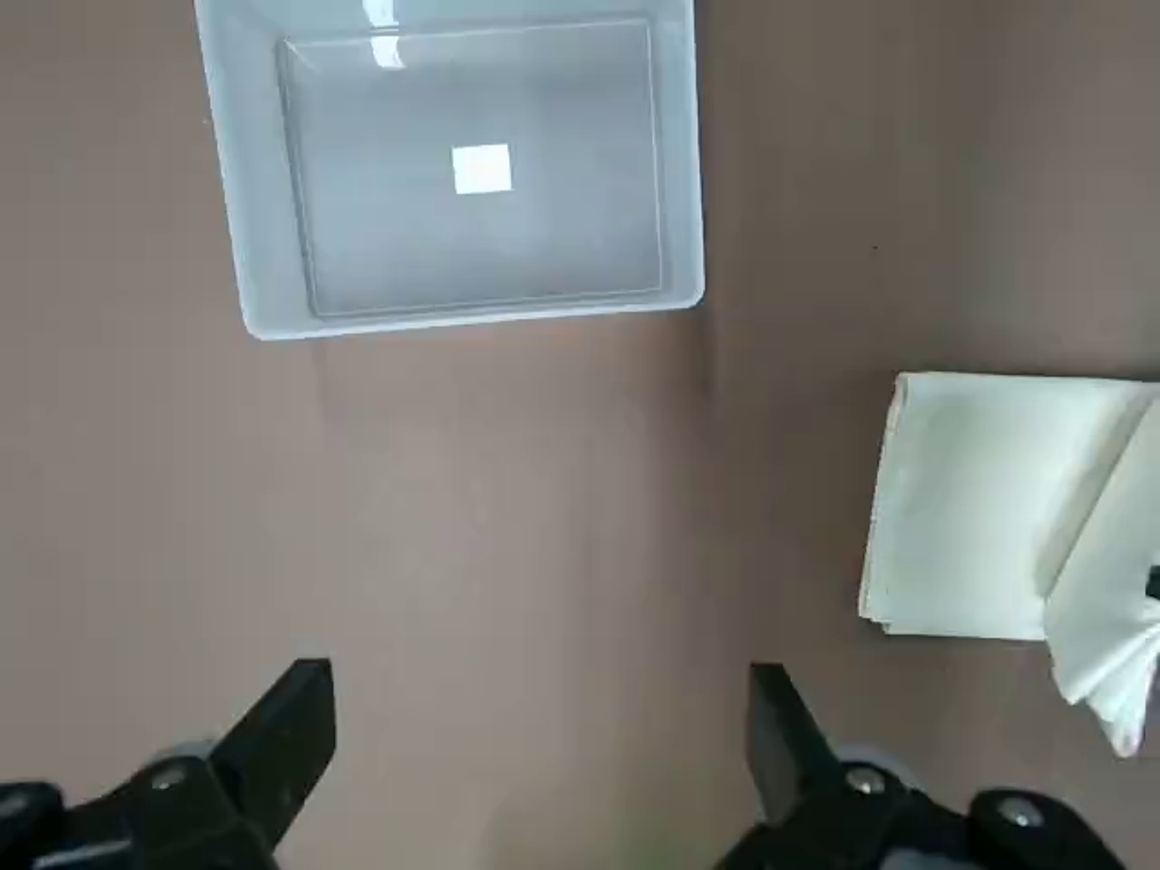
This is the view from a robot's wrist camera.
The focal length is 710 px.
Tell me if the small white label @ (481, 164) is wider than 2.6 centimeters. True or false?
true

In this picture, how far from the camera is the small white label @ (481, 164) in centimeters?
It's roughly 56.8 centimeters from the lens.

